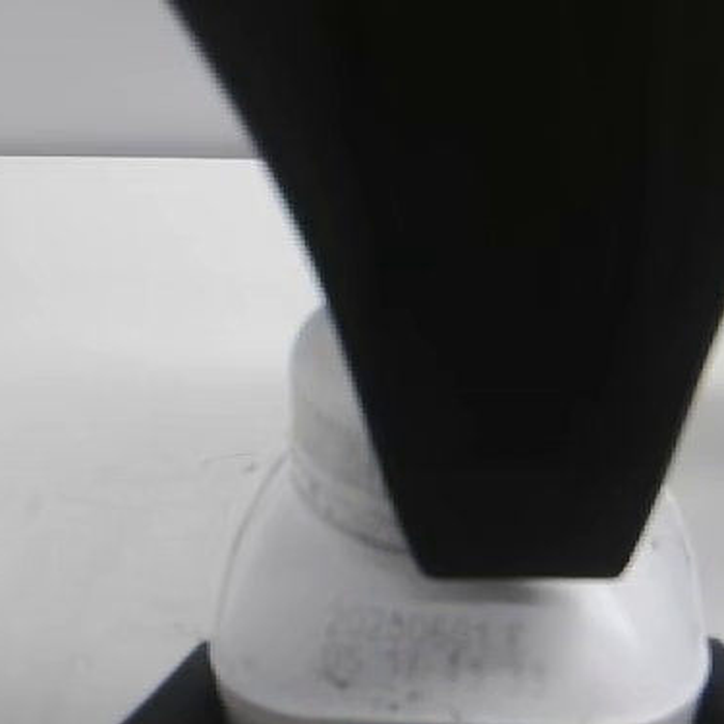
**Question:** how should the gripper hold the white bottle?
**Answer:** grip it gently around the sides of its body and keep it upright so it doesn't tip or get squashed.

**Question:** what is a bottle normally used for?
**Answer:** holding liquids or other contents

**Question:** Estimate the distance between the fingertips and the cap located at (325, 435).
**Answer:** 4.4cm

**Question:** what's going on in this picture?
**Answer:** a white bottle with a printed code on its shoulder sits between dark gripper fingers, with a big black shape blocking much of the view and a plain white surface behind.

